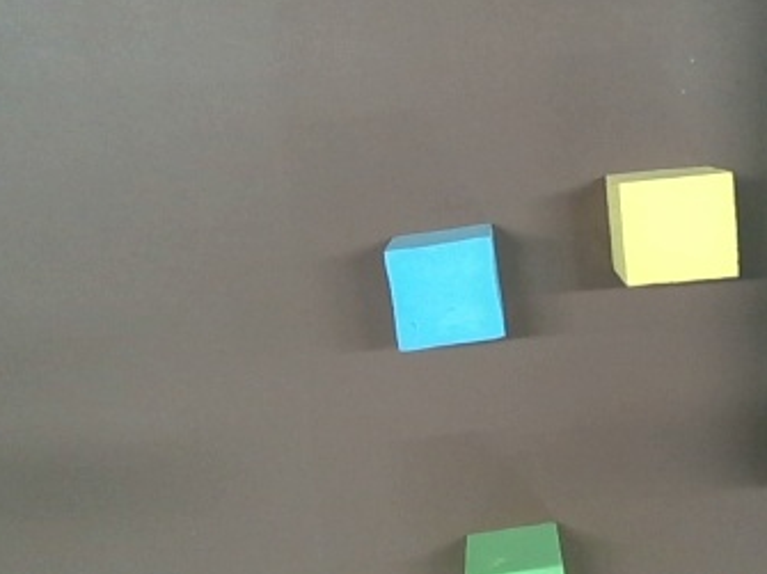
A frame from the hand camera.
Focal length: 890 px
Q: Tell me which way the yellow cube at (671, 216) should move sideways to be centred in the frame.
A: left
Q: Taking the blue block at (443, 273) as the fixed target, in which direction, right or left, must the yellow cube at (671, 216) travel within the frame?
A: left
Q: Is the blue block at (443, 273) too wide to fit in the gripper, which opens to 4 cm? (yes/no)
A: yes
